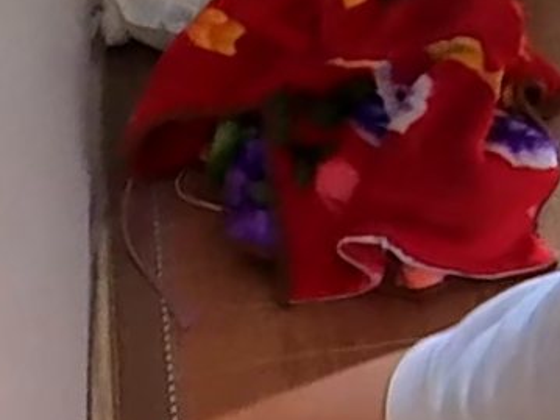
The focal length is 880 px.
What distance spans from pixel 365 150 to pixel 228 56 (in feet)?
0.645

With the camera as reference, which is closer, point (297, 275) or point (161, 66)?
point (297, 275)

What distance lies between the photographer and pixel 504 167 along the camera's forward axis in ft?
2.735

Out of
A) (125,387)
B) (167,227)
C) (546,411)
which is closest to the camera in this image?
(546,411)

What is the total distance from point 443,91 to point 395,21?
6.47 inches

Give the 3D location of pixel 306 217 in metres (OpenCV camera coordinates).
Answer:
(0.025, 0.007, 0.844)

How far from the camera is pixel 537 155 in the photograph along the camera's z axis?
0.842 metres

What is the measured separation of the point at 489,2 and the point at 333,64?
0.694ft

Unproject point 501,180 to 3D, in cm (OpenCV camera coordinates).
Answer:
(20.9, -2.8, 83.3)

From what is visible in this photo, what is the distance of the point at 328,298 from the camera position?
836 millimetres

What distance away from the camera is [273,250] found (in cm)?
84.5

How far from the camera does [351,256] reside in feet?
2.648

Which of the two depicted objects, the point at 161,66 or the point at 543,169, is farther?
the point at 161,66

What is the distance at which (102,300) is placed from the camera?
2.850 ft

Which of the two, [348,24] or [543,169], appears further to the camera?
[348,24]

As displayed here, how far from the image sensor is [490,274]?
2.726 ft

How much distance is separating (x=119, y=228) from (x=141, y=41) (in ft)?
0.920

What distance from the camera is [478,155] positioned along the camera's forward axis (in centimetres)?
82.5

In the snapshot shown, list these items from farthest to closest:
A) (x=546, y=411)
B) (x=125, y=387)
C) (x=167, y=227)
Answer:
1. (x=167, y=227)
2. (x=125, y=387)
3. (x=546, y=411)

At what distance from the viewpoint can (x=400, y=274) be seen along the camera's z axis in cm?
82.5

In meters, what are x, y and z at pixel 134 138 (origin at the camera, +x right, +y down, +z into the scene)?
(-0.149, -0.073, 0.898)

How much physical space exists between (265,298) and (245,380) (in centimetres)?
8.6

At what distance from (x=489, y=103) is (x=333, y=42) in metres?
0.186
